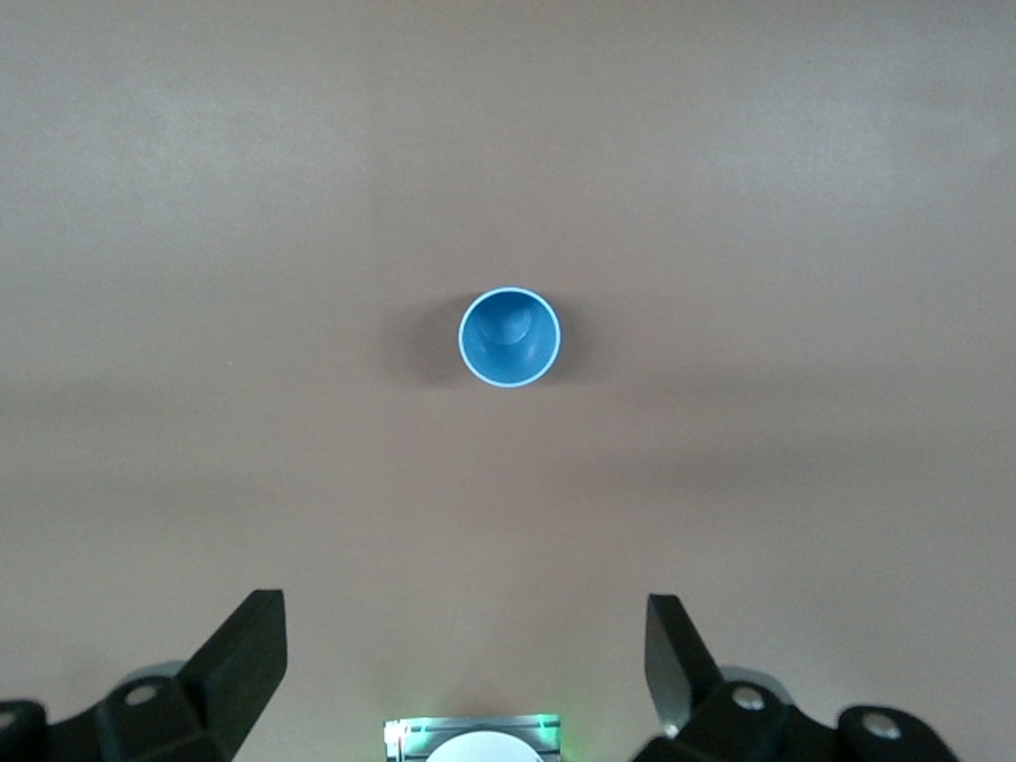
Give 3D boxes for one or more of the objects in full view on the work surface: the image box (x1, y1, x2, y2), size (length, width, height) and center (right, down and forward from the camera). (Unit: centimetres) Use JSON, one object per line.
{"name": "blue cup", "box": [459, 287, 560, 387], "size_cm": [8.1, 7.1, 8.6], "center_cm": [0.0, -4.2, 53.9]}

